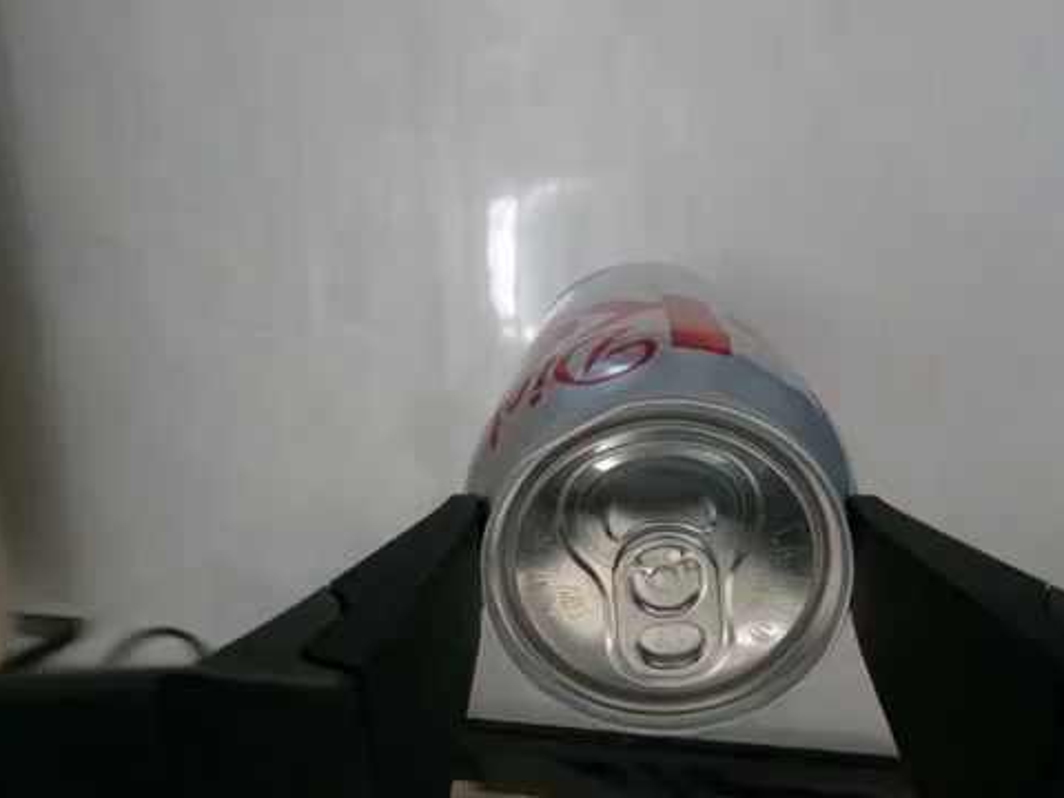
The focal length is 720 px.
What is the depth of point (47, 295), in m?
0.318
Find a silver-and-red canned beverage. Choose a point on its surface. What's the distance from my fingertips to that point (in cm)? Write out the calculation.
Where the fingertips would meet: pixel (665, 534), depth ≈ 11.0 cm
Silver-and-red canned beverage: pixel (663, 475), depth ≈ 10.0 cm
Ahead = object depth − fingertip depth = 10.0 − 11.0 = -1.0 cm
Right of the fingertips ≈ -0.1 cm
Down from the fingertips ≈ -1.0 cm
Distance = √(ahead² + right² + down²) = √((-1.0)² + (-0.1)² + (-1.0)²) = 1.4 cm
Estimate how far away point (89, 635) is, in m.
0.340
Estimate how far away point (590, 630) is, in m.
0.105
